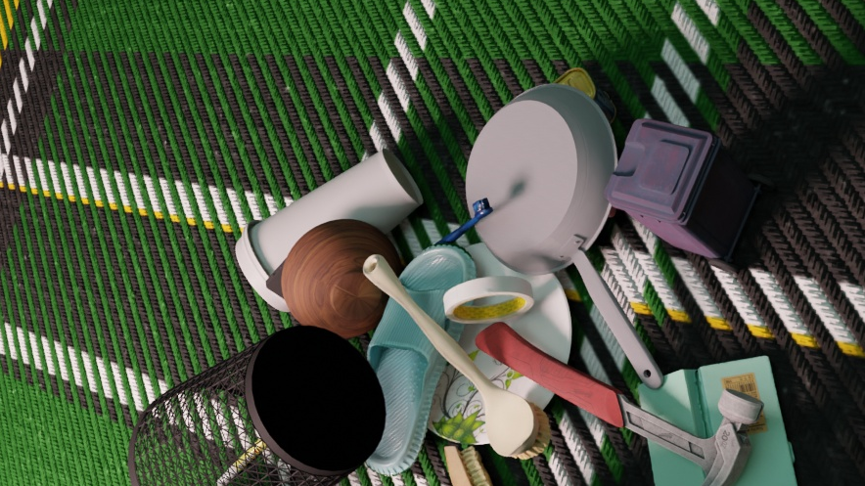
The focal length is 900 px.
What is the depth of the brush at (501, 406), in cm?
93.2
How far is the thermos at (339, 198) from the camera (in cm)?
112.0
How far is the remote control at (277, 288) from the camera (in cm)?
109.7
